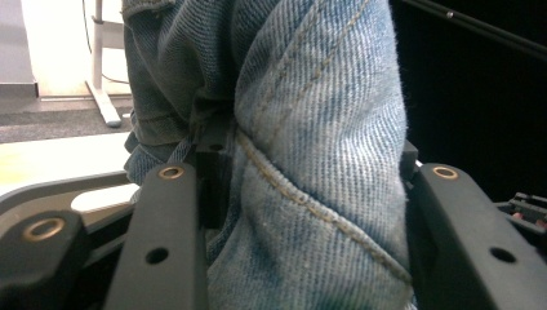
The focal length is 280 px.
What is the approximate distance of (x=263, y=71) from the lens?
7.7cm

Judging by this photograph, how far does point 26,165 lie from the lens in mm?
338

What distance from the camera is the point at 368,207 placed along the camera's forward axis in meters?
0.068

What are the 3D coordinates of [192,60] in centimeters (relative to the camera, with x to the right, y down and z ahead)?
(-2.7, -3.2, 9.4)

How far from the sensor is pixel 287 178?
0.071 m

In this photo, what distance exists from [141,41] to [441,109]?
1.411m

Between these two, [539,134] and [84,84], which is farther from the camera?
[84,84]

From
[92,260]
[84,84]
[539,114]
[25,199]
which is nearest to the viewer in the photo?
[92,260]

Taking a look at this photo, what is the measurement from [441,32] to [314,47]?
140.8 cm

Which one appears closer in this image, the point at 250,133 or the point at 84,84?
the point at 250,133

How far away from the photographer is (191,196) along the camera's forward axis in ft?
0.229

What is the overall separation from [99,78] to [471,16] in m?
1.803

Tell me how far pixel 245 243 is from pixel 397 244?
0.131 ft

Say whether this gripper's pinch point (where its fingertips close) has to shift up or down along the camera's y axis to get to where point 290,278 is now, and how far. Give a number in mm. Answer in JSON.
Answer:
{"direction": "down", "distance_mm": 34}

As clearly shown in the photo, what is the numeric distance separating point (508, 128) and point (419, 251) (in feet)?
4.547

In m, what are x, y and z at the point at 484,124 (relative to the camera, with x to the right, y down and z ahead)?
(0.883, -0.127, 1.161)

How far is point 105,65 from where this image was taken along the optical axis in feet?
6.022

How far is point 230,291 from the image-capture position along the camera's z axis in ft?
0.248

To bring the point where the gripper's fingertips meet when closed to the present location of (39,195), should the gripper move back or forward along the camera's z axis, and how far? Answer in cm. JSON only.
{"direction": "forward", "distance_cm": 9.7}

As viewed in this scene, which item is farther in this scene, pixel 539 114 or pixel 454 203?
pixel 539 114

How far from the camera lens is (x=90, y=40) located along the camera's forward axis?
1471mm

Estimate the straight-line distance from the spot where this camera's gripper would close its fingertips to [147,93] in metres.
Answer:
0.062

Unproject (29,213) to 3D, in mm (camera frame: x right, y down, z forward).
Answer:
(-179, 43, 203)

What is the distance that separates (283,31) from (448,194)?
5.9 centimetres

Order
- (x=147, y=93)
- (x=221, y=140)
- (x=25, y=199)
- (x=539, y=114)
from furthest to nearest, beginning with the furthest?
(x=539, y=114) > (x=25, y=199) > (x=147, y=93) > (x=221, y=140)

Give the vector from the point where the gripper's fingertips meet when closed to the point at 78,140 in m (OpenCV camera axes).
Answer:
(-0.285, -0.017, 0.292)

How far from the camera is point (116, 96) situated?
1632 millimetres
